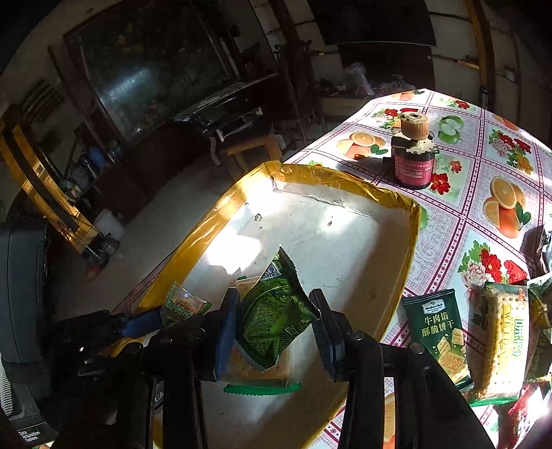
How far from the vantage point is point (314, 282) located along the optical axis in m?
0.19

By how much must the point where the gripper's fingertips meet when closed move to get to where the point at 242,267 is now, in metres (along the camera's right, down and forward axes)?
(-0.034, -0.006, 0.093)

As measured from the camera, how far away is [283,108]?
1315mm

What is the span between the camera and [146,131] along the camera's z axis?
212.5 centimetres

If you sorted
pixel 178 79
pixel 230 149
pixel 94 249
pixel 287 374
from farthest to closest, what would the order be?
pixel 178 79, pixel 94 249, pixel 230 149, pixel 287 374

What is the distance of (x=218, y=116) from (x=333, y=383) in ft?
5.22

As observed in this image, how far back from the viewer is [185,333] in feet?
0.25

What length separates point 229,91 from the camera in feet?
4.74

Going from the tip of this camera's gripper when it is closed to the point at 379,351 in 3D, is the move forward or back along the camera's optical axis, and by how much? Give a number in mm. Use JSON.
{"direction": "back", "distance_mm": 66}

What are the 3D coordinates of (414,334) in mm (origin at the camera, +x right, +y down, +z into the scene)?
(109, 74, 123)

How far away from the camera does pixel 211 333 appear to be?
7.8 cm

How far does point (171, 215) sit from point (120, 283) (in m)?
0.85

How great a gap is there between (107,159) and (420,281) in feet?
9.62

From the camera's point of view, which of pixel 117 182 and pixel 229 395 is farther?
pixel 117 182

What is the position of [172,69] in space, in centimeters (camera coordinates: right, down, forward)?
(-133.5, -225.0, 191.9)

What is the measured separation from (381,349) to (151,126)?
302.4cm

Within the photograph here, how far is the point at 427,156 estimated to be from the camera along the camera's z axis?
17.7cm

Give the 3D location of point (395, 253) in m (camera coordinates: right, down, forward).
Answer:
(0.115, 0.014, 0.174)

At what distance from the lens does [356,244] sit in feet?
0.65

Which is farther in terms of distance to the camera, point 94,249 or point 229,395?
point 94,249

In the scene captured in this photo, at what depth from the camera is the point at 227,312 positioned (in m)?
0.09

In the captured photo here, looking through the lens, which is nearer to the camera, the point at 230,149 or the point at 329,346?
the point at 329,346

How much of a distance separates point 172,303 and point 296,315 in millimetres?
115

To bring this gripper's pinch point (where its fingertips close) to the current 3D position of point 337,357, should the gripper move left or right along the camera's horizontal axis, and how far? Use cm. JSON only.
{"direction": "right", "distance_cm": 2.4}

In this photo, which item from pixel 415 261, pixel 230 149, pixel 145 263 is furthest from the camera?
pixel 145 263

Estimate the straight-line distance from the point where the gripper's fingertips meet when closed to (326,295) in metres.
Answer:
0.07

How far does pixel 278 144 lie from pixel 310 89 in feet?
1.60
